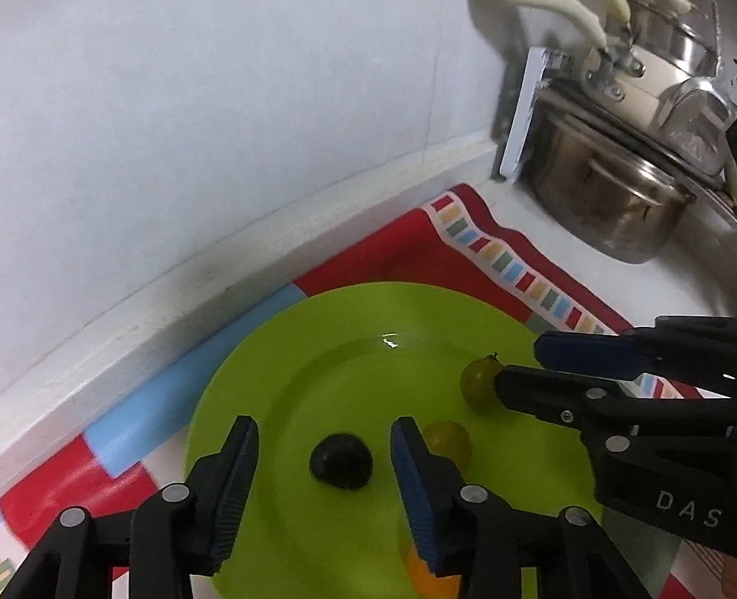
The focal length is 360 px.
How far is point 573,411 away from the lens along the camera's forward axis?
98 millimetres

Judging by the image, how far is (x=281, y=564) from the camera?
122 millimetres

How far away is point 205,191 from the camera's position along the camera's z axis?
0.521ft

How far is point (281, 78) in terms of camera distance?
152 mm

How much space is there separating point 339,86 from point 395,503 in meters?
0.222

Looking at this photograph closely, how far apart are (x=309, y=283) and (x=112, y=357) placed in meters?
0.125

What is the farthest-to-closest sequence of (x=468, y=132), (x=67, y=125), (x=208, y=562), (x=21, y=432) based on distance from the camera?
1. (x=468, y=132)
2. (x=21, y=432)
3. (x=67, y=125)
4. (x=208, y=562)

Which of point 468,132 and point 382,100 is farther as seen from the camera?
point 468,132

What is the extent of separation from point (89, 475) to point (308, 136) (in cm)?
22.3

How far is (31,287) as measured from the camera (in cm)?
10.5

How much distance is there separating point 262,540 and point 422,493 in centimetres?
9.6

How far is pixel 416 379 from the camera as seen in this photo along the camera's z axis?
7.81 inches

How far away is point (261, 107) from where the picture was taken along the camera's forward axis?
6.09 inches

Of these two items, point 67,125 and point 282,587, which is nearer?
point 67,125

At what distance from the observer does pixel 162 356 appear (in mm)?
170

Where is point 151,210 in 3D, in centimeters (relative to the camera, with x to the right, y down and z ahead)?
(-9.7, -4.3, 14.0)

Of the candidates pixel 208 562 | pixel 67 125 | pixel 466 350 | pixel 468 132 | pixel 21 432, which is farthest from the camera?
pixel 468 132

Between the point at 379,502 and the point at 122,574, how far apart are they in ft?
0.459

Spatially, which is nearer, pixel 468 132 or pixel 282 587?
pixel 282 587

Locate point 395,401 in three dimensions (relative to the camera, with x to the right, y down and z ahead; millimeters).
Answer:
(15, 54, 189)

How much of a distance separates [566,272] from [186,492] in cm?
32.0

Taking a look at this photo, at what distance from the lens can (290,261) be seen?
21.4 cm

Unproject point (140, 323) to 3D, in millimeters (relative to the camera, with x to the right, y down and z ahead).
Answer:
(-116, 10, 159)
